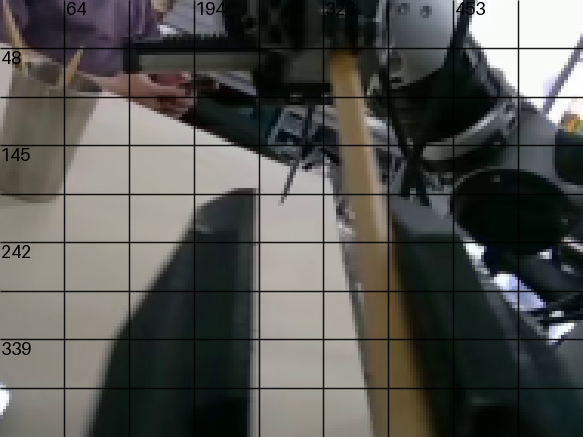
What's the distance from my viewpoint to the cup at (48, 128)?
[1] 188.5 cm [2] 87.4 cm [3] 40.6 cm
[3]

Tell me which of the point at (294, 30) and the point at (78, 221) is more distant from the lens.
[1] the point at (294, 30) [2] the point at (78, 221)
[2]

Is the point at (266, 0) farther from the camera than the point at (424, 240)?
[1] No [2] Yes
[2]

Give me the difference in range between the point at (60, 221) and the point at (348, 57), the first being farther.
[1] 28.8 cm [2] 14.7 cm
[1]

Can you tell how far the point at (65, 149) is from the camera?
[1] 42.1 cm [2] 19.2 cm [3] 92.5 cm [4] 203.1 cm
[1]

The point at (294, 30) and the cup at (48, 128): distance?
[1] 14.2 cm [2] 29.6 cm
[2]

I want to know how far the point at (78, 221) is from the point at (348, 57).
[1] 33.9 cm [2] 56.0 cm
[1]

